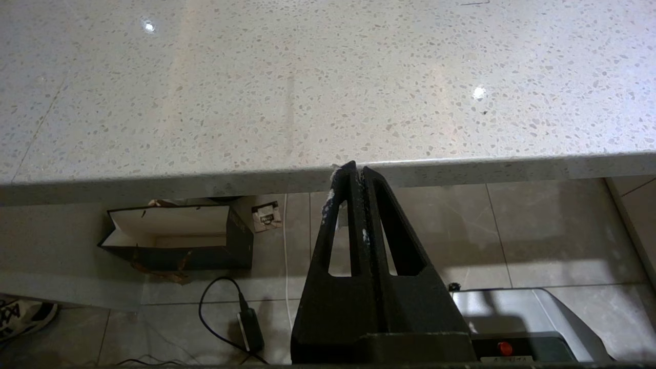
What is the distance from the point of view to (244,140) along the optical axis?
238mm

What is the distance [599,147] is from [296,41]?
0.785 ft

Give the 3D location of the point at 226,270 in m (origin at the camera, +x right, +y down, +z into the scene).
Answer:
(-0.303, 0.245, 0.987)

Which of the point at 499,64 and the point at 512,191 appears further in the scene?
the point at 512,191

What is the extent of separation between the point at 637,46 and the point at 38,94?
19.16 inches

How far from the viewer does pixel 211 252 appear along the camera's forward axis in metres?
0.82

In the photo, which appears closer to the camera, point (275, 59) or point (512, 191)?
point (275, 59)

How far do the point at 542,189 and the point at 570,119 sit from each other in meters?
1.05

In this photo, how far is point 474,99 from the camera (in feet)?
0.82

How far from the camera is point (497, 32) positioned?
0.28 metres

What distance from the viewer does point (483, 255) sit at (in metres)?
1.02

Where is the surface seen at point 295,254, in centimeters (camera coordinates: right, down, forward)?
(-10.1, 20.3, 101.9)

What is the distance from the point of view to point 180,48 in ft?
0.92

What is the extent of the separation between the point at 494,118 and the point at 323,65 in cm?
13.7

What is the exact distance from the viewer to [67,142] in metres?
0.24

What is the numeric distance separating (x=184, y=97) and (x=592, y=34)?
341mm

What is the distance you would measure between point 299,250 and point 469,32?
0.84 m

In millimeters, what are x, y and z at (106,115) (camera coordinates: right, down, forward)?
(-169, -55, 252)

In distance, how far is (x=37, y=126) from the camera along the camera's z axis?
247 mm

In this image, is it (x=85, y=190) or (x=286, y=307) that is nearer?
(x=85, y=190)

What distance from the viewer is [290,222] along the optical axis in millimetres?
1071
